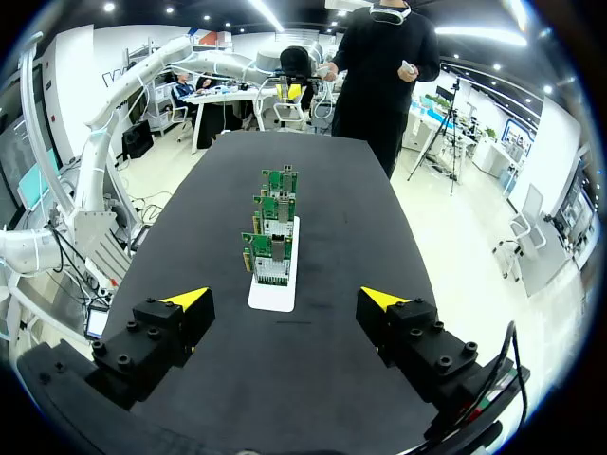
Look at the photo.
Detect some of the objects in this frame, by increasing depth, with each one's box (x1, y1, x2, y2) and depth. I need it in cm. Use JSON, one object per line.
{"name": "green circuit board", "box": [242, 233, 292, 261], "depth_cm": 25.2}
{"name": "green circuit board", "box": [253, 196, 296, 223], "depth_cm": 30.4}
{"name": "white plastic tray", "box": [248, 216, 300, 313], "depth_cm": 33.1}
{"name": "green circuit board", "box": [262, 166, 298, 194], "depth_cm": 35.2}
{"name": "white desk", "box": [183, 88, 277, 154], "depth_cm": 177.2}
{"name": "white desk", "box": [407, 107, 476, 184], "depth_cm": 177.7}
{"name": "white office chair", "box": [169, 92, 189, 142], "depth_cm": 254.9}

